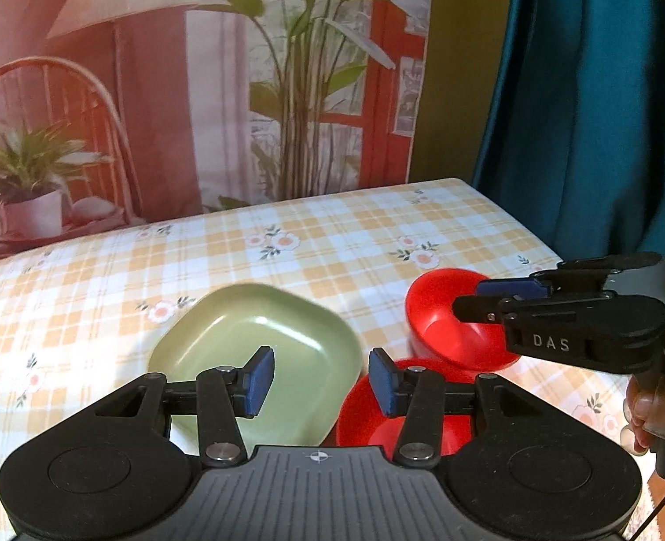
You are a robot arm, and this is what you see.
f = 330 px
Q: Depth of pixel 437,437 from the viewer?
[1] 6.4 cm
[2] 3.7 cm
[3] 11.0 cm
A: 1
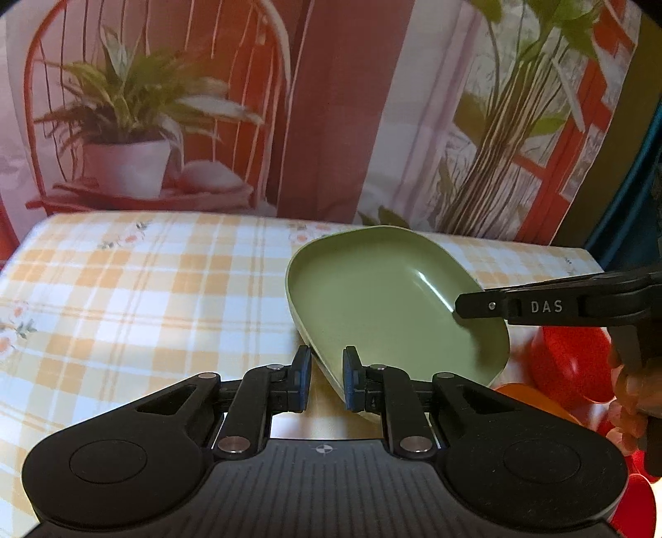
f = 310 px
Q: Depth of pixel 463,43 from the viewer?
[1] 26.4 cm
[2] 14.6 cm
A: 1
